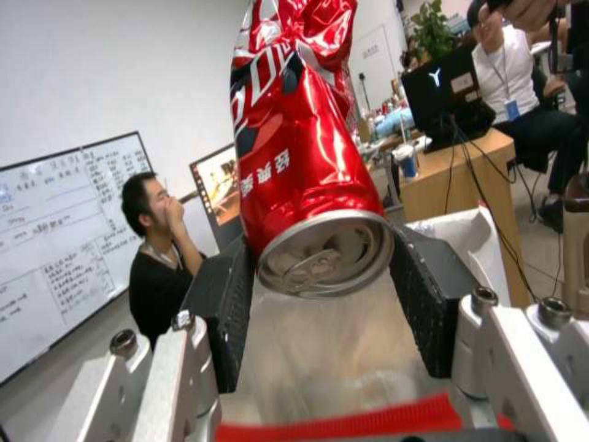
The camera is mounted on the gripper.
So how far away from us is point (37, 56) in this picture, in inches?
The range from the camera to point (37, 56) is 86.4 in.
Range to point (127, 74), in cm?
Point (127, 74) appears at a camera distance of 275.5 cm.
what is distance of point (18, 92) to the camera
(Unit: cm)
Seen from the camera, point (18, 92) lies at a depth of 207.5 cm.
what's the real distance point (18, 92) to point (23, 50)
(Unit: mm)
Measured in 3D, the distance from point (18, 92) to point (23, 50) is 253 mm.
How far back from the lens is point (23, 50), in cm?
Point (23, 50) sits 213.6 cm from the camera.
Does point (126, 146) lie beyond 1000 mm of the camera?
Yep
